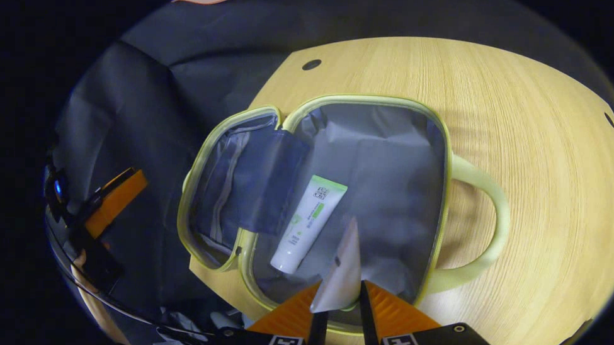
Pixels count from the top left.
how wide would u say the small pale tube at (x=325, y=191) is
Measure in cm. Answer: Roughly 4.5 centimetres.
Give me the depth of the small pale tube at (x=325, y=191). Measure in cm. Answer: Roughly 28.2 centimetres.
